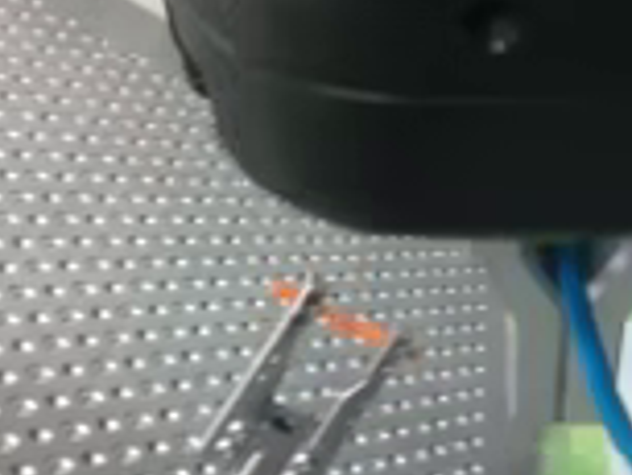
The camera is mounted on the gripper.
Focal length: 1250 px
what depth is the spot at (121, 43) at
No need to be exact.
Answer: About 72 centimetres.
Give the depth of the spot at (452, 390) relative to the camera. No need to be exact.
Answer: About 61 centimetres.
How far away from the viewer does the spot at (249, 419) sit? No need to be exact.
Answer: About 33 centimetres.
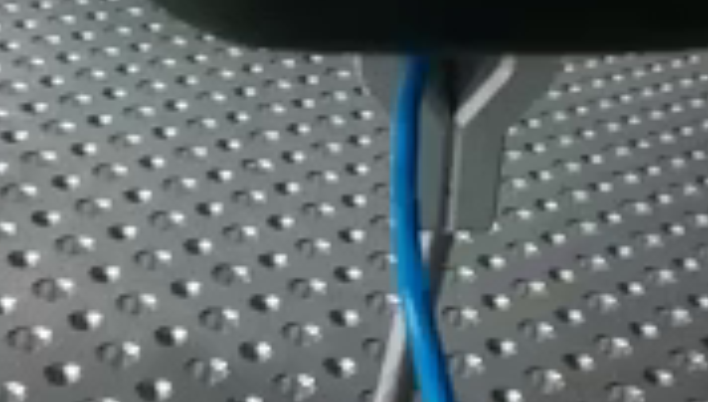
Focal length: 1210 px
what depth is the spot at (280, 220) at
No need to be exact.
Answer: About 34 centimetres.
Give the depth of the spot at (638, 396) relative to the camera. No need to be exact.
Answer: About 30 centimetres.
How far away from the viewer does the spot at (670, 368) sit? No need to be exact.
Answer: About 31 centimetres.
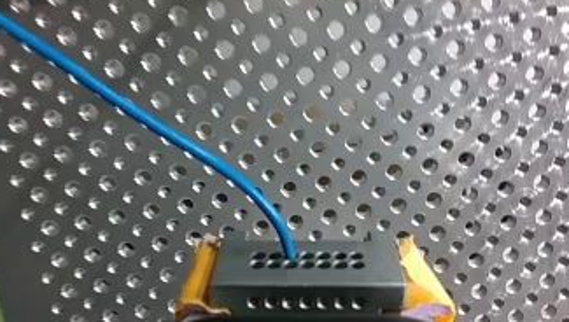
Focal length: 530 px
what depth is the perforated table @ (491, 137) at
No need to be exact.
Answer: About 29 centimetres.
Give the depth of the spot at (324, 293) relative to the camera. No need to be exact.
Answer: About 11 centimetres.
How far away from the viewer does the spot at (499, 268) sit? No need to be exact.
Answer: About 31 centimetres.
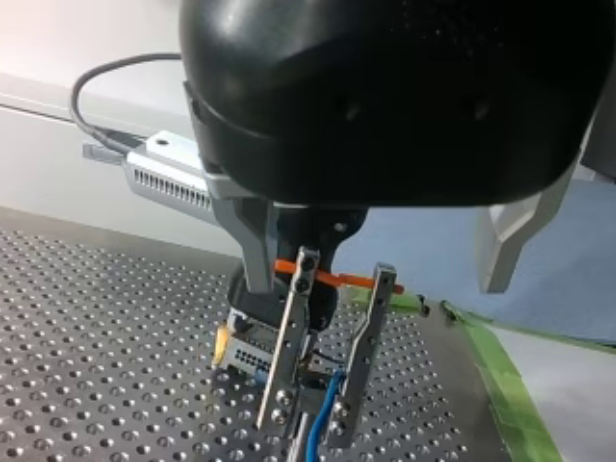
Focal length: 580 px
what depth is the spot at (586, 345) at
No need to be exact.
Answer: About 67 centimetres.
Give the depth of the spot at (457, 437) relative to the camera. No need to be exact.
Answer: About 40 centimetres.
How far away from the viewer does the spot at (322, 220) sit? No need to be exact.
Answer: About 36 centimetres.
